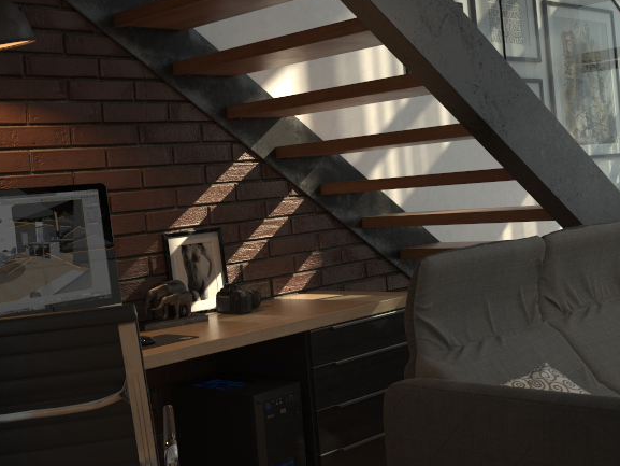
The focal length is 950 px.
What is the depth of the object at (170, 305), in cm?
348.5
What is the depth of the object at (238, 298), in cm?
369.5
